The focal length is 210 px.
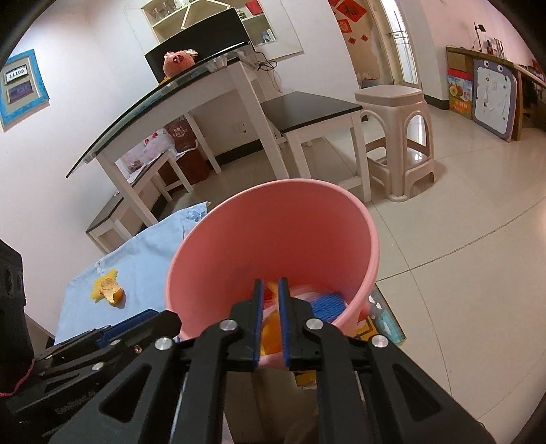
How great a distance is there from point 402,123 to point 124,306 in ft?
3.242

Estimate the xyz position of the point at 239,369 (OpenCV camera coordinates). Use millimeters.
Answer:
(-12, 51, 65)

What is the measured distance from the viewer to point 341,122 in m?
0.641

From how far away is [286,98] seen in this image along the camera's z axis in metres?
1.121

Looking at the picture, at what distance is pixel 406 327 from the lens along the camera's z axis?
48.3 centimetres

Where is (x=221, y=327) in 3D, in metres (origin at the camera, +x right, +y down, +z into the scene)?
(-0.020, 0.038, 0.075)

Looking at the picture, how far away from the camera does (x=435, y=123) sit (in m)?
1.221

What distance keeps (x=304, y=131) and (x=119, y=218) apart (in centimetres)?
100.0

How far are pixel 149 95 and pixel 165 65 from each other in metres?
0.090

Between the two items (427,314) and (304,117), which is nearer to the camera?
(427,314)

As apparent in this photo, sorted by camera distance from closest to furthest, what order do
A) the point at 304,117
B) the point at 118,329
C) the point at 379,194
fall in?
1. the point at 118,329
2. the point at 304,117
3. the point at 379,194

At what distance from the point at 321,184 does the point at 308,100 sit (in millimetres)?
884

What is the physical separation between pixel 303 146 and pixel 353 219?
60.31 inches

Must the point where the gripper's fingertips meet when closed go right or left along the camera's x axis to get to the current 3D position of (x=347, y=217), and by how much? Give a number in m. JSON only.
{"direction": "right", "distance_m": 0.080}

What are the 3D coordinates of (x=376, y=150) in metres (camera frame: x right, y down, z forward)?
(0.664, -0.513, 1.144)

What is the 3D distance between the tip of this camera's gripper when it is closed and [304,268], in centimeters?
20.4

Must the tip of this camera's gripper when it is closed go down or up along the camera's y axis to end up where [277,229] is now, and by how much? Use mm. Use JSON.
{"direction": "up", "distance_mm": 40}

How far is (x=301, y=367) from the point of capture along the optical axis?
0.065 m

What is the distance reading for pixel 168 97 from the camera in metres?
0.478

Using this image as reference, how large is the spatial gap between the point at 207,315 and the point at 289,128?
2.019 feet

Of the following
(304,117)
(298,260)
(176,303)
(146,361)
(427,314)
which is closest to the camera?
(146,361)

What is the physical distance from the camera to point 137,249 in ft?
1.172

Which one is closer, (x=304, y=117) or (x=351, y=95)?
(x=304, y=117)

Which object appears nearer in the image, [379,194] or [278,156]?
[278,156]

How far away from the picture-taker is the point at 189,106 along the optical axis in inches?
20.34

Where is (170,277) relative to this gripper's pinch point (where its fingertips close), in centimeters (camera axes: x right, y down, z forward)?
(-11.4, 1.5, 8.1)

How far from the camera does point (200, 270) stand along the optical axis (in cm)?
25.7
